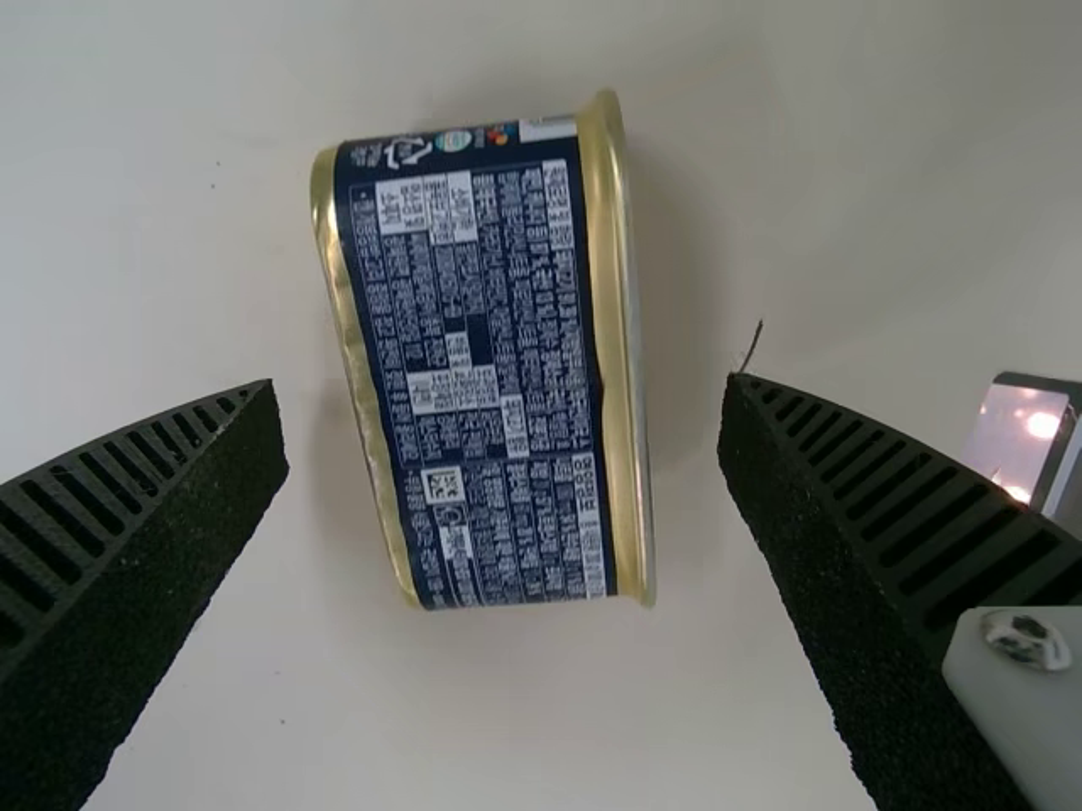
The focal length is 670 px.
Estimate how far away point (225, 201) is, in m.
0.151
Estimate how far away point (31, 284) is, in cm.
15.5
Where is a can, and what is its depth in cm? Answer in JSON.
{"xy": [475, 244], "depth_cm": 10.5}
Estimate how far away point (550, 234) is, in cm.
10.5
